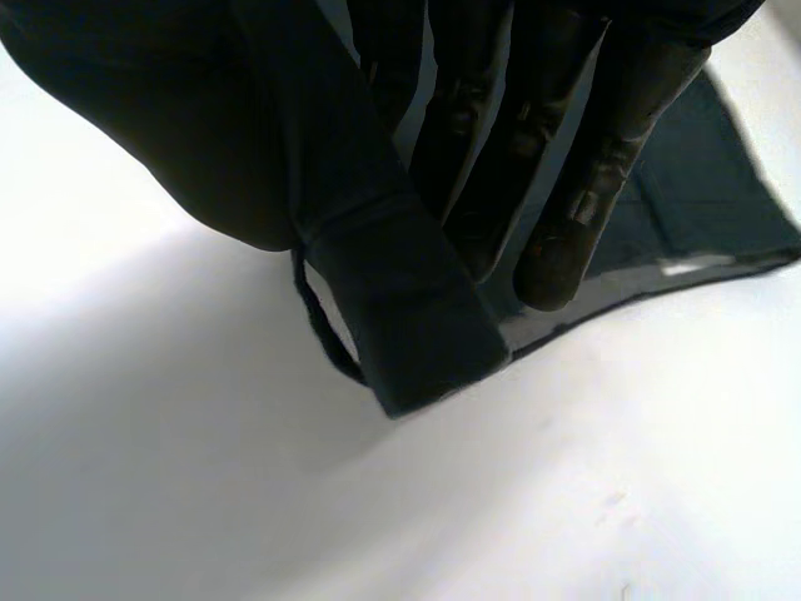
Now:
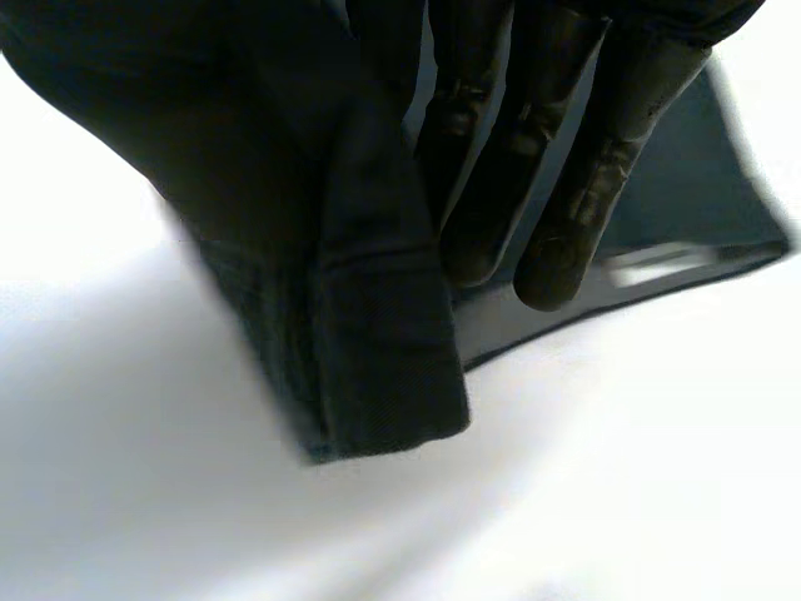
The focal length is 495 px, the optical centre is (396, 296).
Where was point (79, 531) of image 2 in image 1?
out of view
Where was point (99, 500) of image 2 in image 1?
out of view
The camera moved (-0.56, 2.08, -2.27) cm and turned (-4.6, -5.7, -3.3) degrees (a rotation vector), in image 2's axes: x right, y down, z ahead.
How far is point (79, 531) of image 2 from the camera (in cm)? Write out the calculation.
Match in image 1: out of view, so can't triangulate
Depth ≈ 17.9 cm
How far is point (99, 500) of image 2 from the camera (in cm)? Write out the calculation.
Match in image 1: out of view, so can't triangulate
Depth ≈ 18.2 cm
